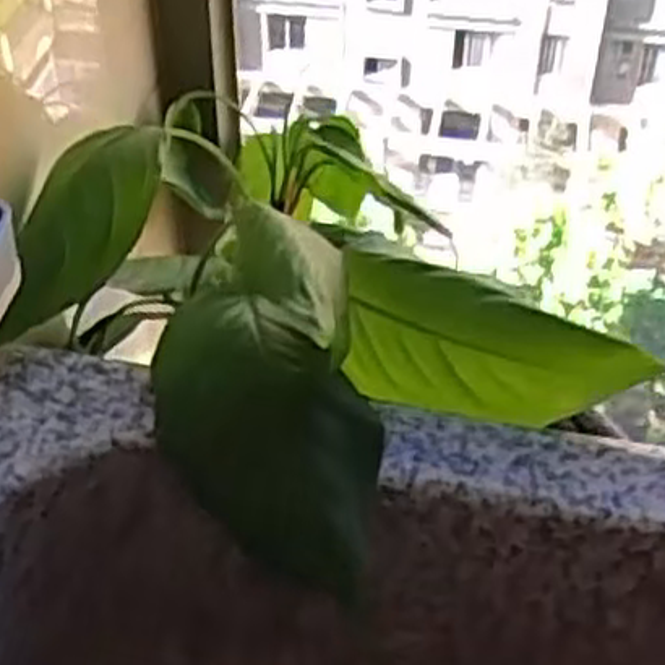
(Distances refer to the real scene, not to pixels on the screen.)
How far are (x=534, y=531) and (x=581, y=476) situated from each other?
0.031m

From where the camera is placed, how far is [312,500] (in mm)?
512

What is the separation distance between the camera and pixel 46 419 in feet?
1.711

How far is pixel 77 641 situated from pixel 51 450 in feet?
0.401

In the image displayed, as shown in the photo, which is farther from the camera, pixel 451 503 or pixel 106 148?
pixel 106 148

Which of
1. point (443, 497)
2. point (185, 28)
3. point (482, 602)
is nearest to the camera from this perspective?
point (443, 497)

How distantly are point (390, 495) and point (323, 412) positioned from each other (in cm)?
4.6

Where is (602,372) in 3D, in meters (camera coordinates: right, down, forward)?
(0.120, 0.017, 0.525)

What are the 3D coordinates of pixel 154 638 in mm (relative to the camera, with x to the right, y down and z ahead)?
(-90, 155, 588)

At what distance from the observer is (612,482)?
0.508 m

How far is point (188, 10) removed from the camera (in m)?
0.756

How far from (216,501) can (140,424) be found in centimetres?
5.0

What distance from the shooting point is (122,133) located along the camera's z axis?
0.575 meters

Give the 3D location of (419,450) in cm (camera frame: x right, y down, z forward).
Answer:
(3.8, 5.2, 51.6)

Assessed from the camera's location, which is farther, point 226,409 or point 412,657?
point 412,657

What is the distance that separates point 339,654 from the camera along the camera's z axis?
0.604 metres

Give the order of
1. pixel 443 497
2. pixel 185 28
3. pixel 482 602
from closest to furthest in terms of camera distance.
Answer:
pixel 443 497 < pixel 482 602 < pixel 185 28

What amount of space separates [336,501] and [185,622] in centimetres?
12.9

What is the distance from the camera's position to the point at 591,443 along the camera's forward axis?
521 millimetres

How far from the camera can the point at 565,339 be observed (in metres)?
0.520

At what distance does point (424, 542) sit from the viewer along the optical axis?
0.529 metres

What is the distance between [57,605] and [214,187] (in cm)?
34.2

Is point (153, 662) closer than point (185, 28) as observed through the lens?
Yes
